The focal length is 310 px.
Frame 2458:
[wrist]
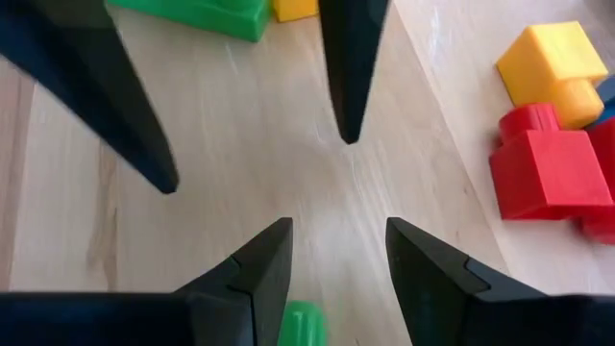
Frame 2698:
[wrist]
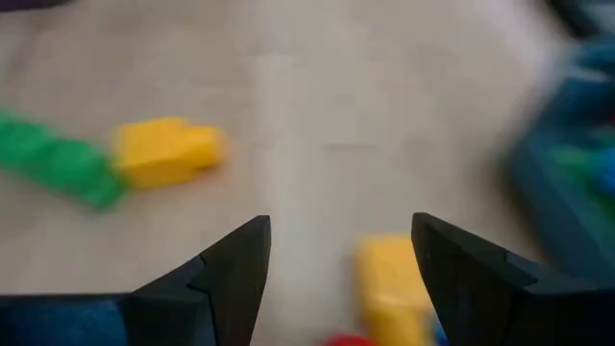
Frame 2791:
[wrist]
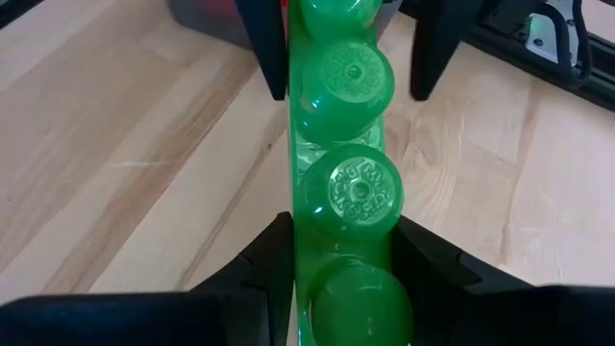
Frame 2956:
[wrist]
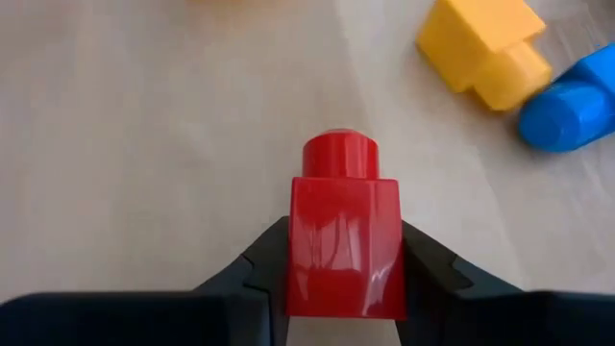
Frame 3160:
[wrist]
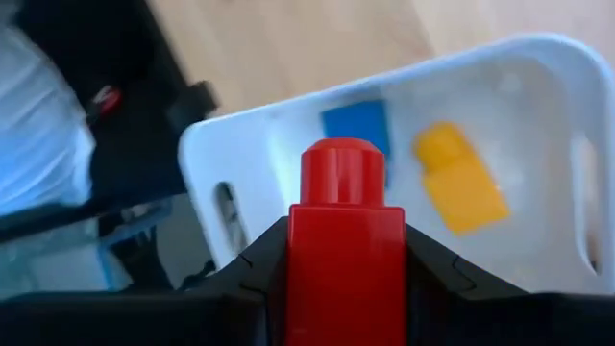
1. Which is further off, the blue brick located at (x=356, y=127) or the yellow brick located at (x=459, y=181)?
blue brick
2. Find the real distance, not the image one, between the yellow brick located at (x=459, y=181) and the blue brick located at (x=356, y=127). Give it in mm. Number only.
71
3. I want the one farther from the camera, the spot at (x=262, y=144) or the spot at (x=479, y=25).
spot at (x=262, y=144)
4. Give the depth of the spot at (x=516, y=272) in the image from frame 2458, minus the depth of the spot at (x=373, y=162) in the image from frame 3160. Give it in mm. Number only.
63
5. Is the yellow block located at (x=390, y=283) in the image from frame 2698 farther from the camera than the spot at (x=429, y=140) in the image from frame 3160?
no
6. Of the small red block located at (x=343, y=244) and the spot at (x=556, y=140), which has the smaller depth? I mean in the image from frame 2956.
small red block located at (x=343, y=244)
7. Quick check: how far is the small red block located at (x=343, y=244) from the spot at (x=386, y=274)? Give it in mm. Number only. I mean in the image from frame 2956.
13
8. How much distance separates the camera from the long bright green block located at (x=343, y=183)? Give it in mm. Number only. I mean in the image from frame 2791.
76
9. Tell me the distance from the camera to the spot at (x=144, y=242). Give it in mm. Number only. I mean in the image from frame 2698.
185
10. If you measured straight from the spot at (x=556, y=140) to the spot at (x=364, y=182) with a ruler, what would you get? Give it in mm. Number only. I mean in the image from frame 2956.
96
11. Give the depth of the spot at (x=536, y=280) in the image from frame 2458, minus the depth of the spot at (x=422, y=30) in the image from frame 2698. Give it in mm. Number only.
-146
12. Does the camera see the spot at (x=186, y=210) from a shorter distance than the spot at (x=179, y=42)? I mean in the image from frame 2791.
yes
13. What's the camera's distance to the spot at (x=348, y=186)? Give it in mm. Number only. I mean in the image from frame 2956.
86
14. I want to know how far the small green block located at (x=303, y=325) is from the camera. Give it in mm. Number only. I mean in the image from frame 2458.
128
